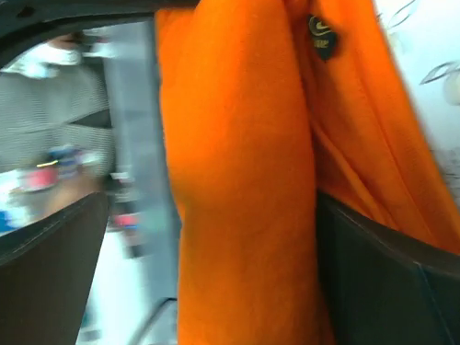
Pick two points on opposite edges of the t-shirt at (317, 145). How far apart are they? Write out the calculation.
Real size ~ 8.3 cm
Edges: (166, 155), (425, 138)
Apparent size = sqrt((425 - 166)**2 + (155 - 138)**2) = 260 px
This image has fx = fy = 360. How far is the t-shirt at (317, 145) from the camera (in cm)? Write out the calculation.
Distance = focal length * real size / apparent size = 360 * 8.3 / 260 = 11.5 cm
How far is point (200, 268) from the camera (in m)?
0.123
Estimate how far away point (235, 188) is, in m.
0.117
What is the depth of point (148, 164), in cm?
54.3
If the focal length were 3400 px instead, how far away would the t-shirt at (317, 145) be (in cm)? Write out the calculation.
Distance = focal length * real size / apparent size = 3400 * 8.3 / 260 = 108.5 cm
